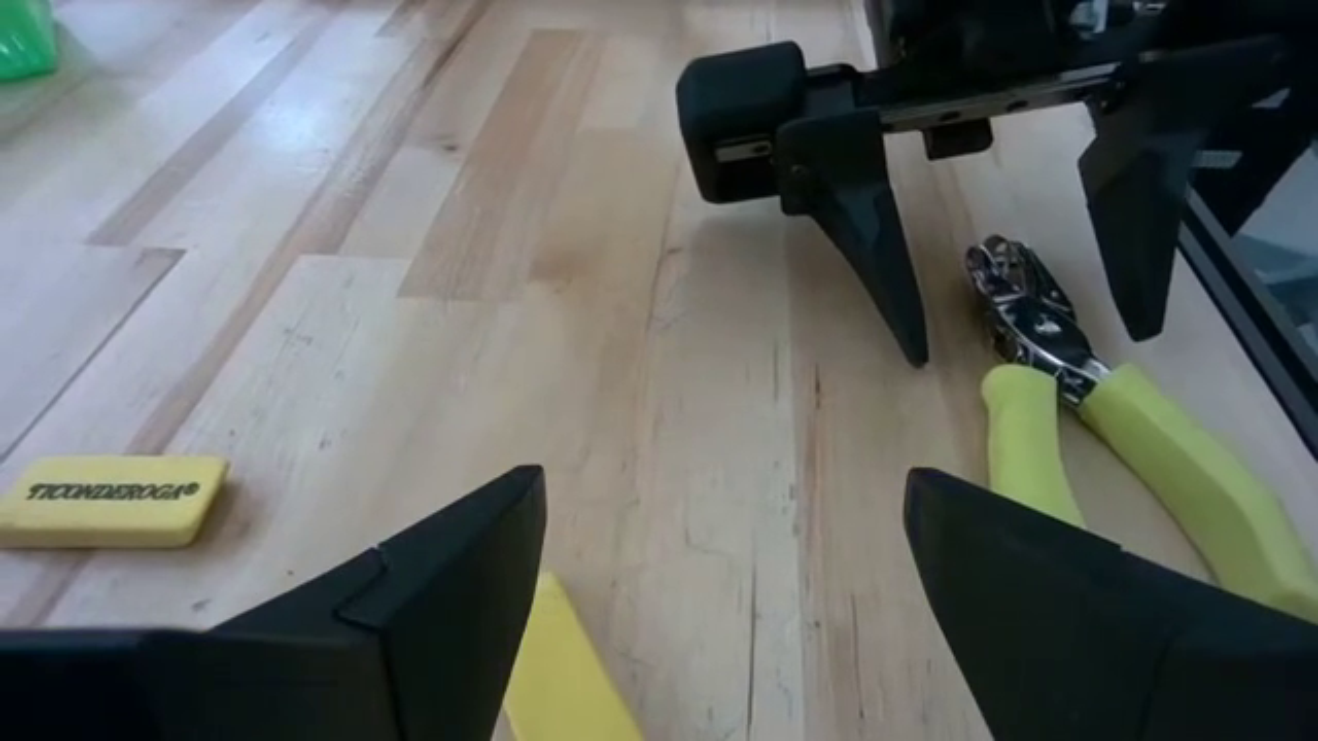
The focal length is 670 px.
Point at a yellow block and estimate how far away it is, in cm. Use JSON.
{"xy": [114, 501], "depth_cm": 16.3}
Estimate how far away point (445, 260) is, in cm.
23.8
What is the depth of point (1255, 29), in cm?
18.5
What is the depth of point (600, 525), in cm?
16.8
